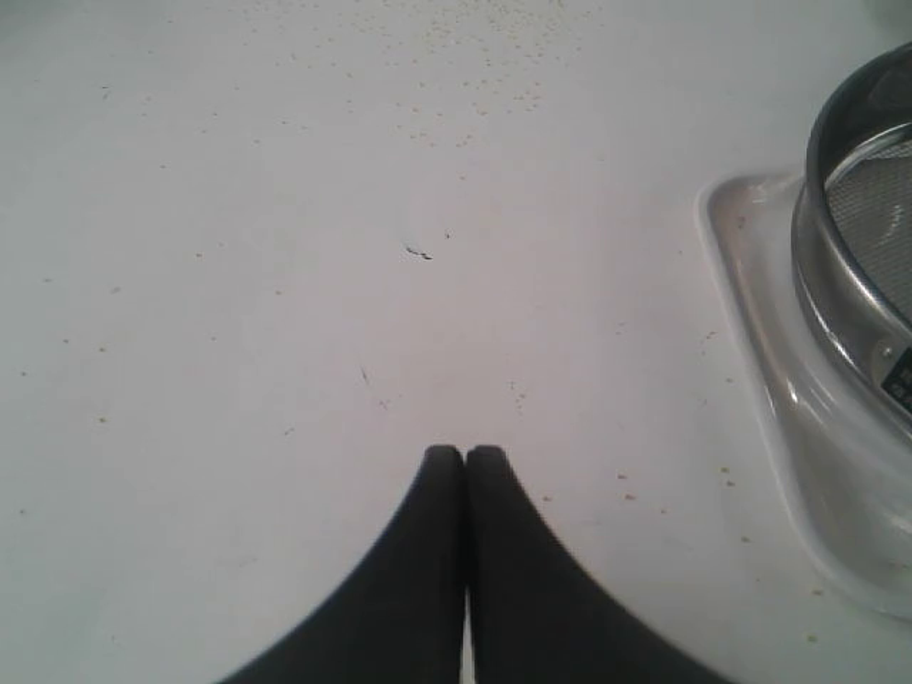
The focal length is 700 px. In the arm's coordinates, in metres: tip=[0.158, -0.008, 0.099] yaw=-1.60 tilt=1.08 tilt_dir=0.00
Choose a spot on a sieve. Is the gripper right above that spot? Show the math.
Sieve: at (852, 210)
Where the gripper would land: (477, 671)
Offset right in the picture ≈ 0.160 m
Offset up in the picture ≈ 0.171 m
Picture right, in the arm's axes = (cos(yaw), sin(yaw)) = (cos(-1.60), sin(-1.60)) = (-0.029, -1.000)
Picture up, in the arm's axes = (-sin(yaw), cos(yaw)) = (1.000, -0.029)
Move = offset right × picture right + offset up × picture up = 0.160 × (-0.029, -1.000) + 0.171 × (1.000, -0.029) = (0.166, -0.165) m
Target = tip + move = (0.158, -0.008) + (0.166, -0.165) = (0.324, -0.173) m
Distance to move = √(0.166² + (-0.165)²) = 0.234 m
Lined up (within 0.02 m)? 0.234 ≥ 0.02, so no
